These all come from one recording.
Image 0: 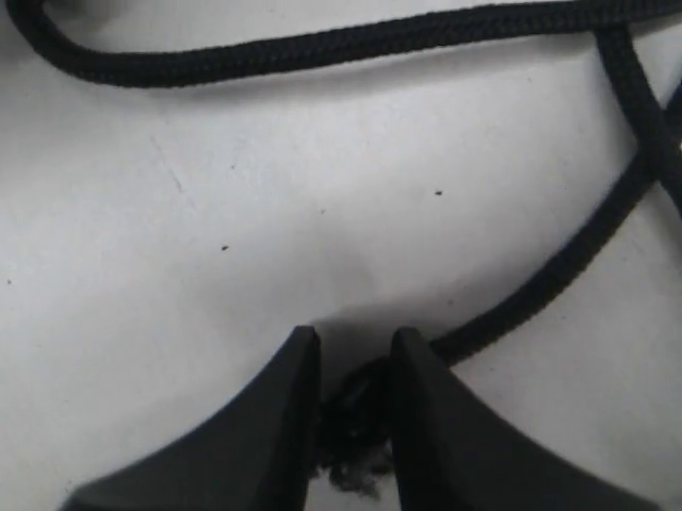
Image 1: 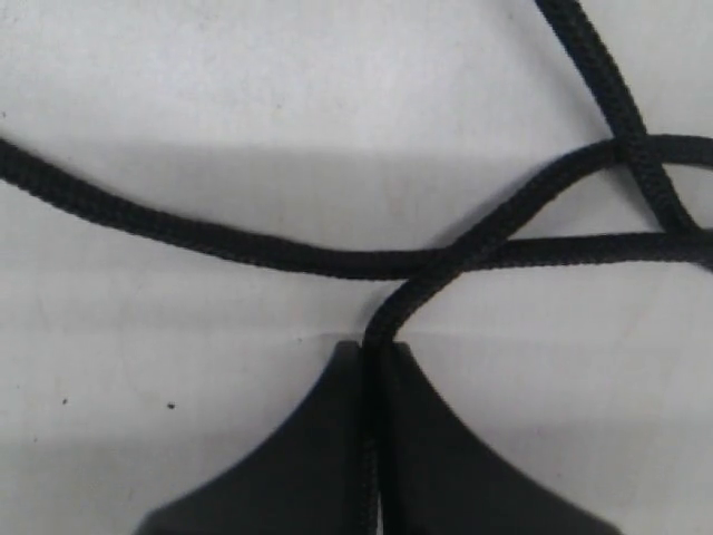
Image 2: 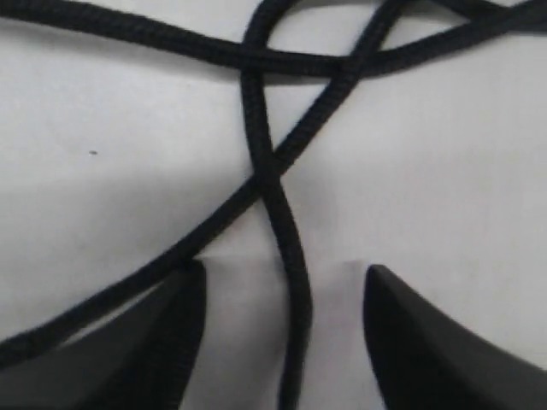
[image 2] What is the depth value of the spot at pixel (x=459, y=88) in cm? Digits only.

12.8

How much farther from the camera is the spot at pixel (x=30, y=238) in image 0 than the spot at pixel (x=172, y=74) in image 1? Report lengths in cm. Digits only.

2.0

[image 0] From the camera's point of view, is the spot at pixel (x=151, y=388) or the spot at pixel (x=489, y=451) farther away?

spot at pixel (x=151, y=388)

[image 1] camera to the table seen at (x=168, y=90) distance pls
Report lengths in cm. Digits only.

11.4

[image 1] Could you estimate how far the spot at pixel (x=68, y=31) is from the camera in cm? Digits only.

10.9

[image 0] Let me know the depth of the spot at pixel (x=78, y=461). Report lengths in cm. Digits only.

13.7

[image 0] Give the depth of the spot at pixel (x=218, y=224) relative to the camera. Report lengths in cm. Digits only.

13.0

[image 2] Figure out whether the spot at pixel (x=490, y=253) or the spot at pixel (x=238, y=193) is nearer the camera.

spot at pixel (x=238, y=193)

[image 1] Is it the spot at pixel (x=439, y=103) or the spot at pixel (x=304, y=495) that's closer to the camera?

spot at pixel (x=304, y=495)

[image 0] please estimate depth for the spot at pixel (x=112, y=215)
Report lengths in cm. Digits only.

13.2

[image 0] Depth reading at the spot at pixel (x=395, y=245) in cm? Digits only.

12.7

